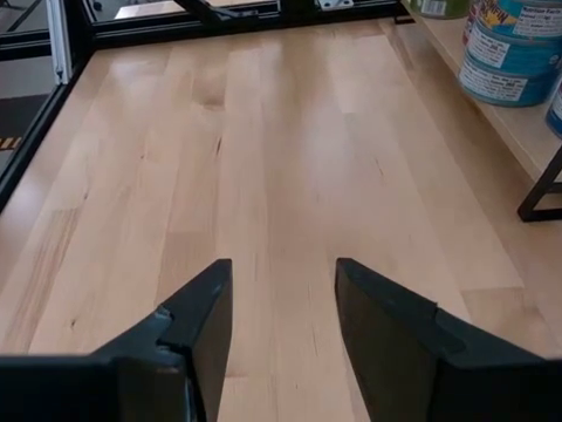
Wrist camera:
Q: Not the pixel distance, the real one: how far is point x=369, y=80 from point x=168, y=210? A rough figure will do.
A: About 31 cm.
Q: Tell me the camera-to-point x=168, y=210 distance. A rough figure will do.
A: About 37 cm.
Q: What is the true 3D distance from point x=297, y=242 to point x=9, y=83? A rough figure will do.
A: About 307 cm.
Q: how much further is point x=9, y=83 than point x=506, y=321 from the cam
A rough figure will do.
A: About 225 cm.
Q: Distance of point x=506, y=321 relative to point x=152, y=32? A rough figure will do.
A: About 63 cm.
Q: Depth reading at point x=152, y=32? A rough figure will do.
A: About 62 cm.
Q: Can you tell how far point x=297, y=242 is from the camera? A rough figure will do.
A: About 33 cm.
